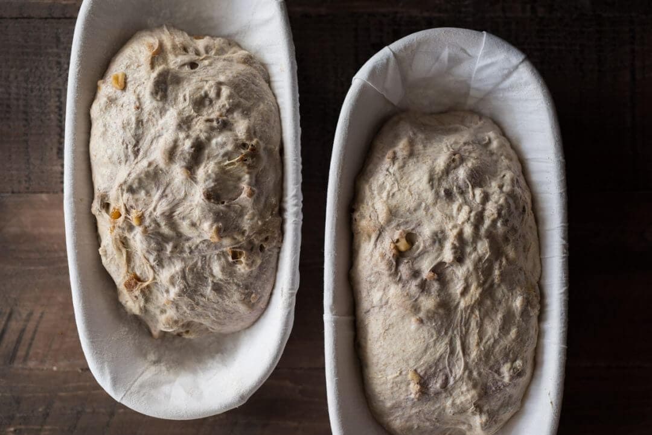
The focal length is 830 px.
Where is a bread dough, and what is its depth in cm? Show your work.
Position in the image: (186, 181)
Opposite edges: (176, 30), (197, 335)
Span in the image = √((197 - 176)² + (335 - 30)²) = 306 px
Real span ≈ 20.0 cm
Depth = focal length · real span / span in the image = 830 · 20.0 / 306 = 54.2 cm
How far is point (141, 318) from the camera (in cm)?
58.1
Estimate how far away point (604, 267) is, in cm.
60.6
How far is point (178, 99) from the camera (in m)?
0.542
